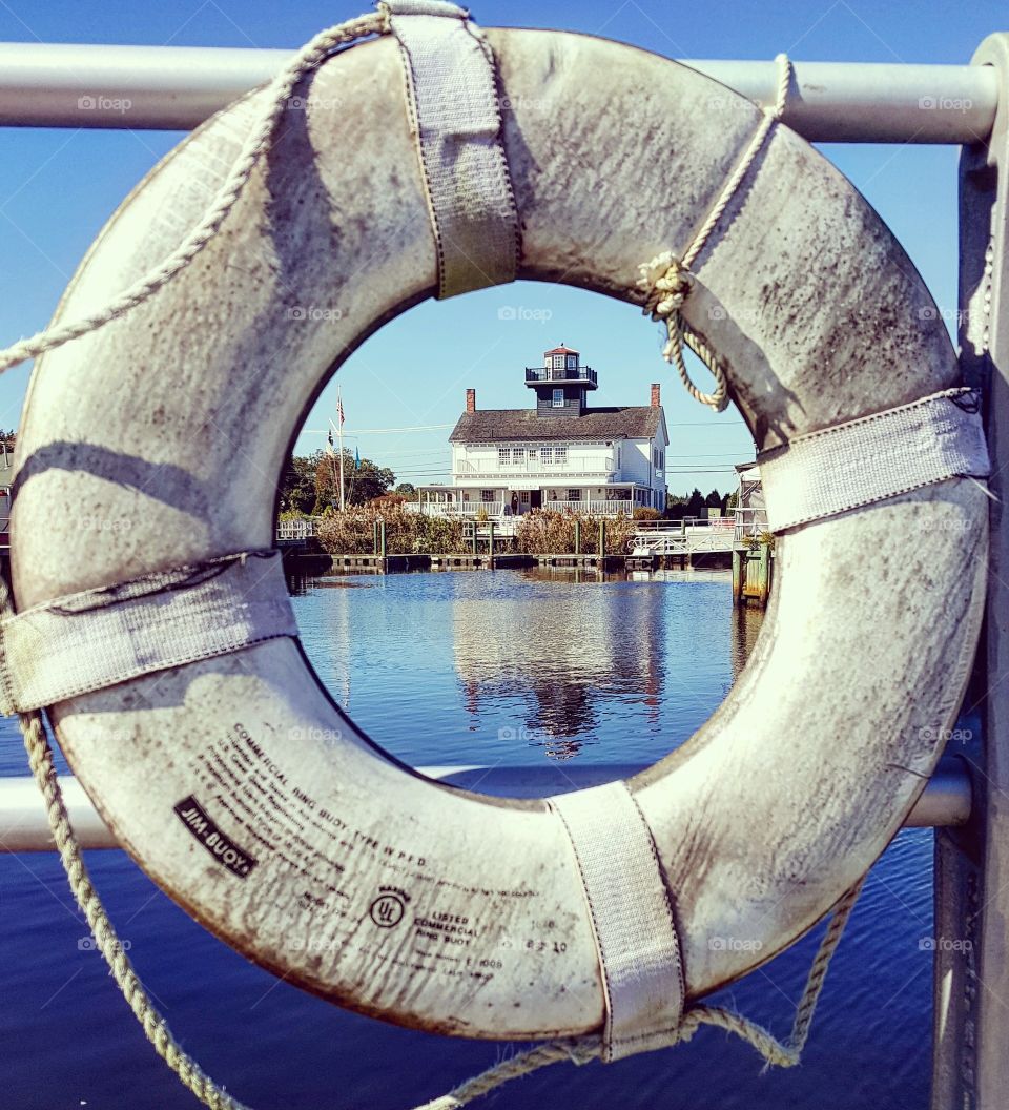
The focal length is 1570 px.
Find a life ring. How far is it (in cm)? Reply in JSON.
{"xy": [238, 411], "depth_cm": 93.7}
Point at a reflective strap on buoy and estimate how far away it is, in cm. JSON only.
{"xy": [627, 917], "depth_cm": 95.3}
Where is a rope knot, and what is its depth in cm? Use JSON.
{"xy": [665, 285], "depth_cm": 97.2}
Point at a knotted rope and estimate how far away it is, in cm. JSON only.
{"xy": [677, 271], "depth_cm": 96.8}
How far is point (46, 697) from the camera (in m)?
0.920
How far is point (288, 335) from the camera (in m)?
0.944
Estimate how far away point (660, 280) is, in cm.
97.4
